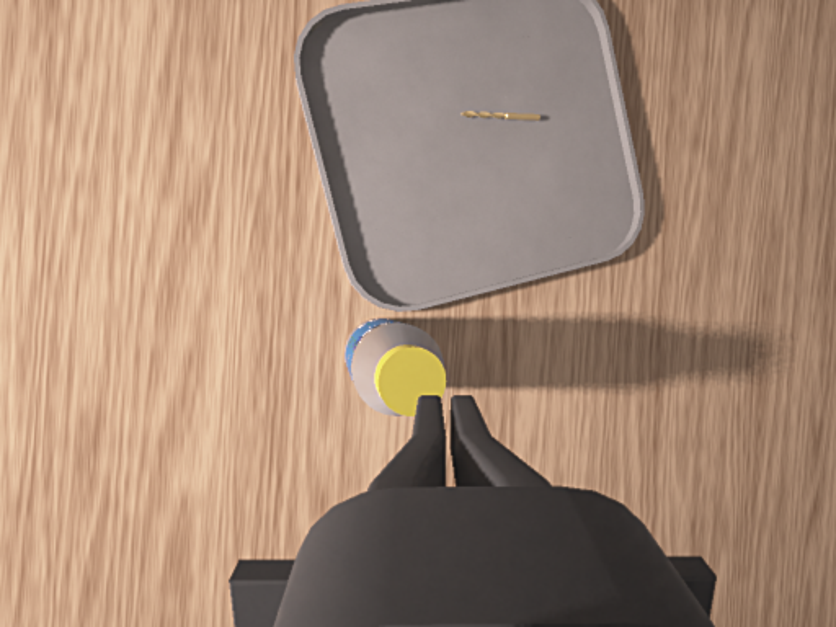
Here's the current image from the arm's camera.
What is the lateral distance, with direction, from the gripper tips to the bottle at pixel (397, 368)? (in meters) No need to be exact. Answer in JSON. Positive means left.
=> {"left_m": 0.02}
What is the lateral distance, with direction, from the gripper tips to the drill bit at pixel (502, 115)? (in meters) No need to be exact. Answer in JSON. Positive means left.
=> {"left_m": -0.05}
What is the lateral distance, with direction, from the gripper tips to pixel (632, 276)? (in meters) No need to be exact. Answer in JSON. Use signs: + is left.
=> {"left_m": -0.15}
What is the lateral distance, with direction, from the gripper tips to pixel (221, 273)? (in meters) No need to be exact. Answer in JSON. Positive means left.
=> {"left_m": 0.13}
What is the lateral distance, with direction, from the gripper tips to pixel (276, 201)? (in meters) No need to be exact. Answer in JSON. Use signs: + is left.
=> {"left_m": 0.10}
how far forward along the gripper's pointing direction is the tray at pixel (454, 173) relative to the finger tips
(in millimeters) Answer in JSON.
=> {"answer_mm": 194}
